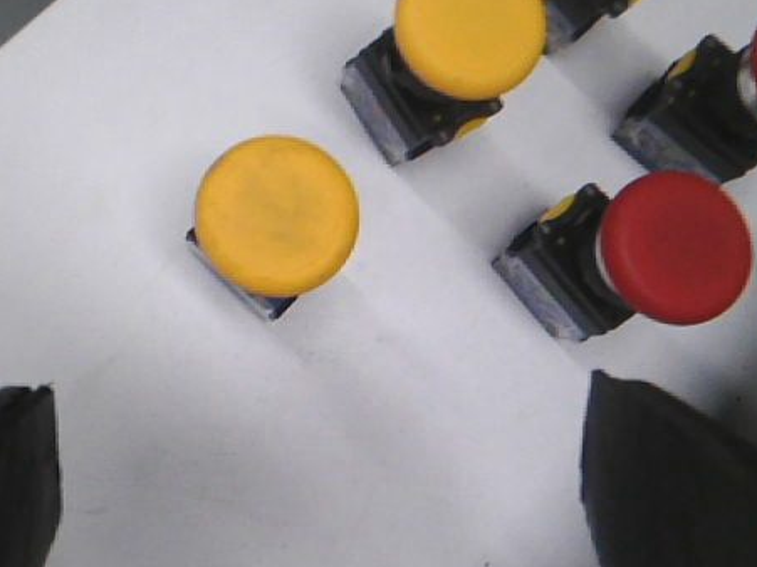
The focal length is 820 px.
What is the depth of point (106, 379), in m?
0.25
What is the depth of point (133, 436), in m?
0.25
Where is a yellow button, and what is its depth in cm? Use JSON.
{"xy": [470, 20], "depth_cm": 20.0}
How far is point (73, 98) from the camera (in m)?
0.26
